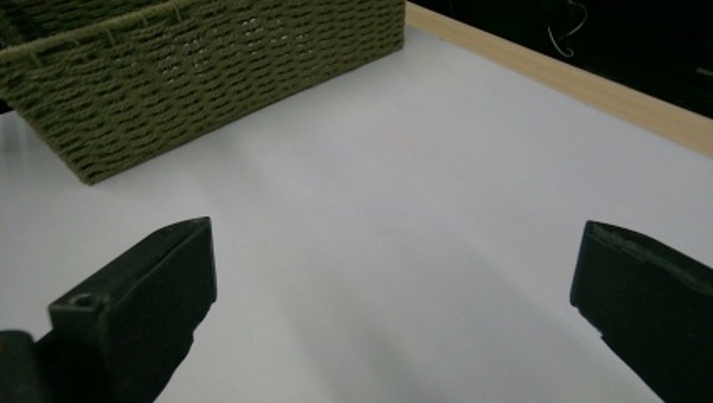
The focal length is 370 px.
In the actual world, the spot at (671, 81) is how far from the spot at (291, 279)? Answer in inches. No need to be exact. 66 inches
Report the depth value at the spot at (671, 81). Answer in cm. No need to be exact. 132 centimeters
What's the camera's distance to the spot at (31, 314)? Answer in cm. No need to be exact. 24 centimeters
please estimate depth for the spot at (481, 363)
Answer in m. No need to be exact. 0.20 meters
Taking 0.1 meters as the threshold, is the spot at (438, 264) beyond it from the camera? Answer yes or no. yes
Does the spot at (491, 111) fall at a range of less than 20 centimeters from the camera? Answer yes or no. no
